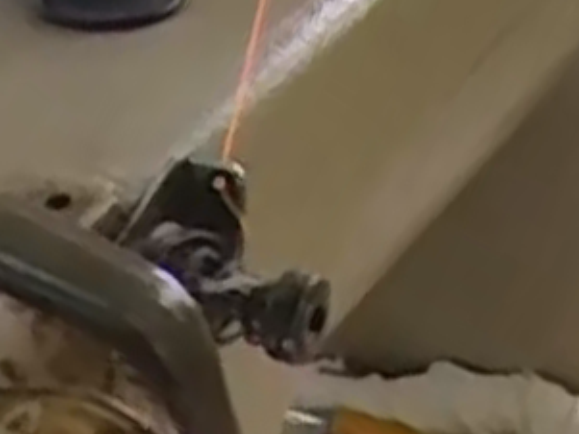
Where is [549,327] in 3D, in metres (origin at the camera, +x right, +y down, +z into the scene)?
(0.085, 0.036, 0.457)

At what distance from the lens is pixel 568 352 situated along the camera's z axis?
1.523 feet

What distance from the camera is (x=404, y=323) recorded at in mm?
466

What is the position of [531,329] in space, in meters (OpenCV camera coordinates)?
(0.080, 0.037, 0.459)

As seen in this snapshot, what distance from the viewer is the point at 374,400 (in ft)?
1.53

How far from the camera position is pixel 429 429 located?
464 mm

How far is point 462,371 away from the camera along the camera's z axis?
1.542ft

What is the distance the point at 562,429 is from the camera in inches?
17.68

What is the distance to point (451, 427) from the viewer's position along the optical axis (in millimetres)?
464

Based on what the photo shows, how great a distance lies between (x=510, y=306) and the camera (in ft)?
1.49

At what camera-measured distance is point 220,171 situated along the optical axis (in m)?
0.20

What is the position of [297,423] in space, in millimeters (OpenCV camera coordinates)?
(3, 69, 472)
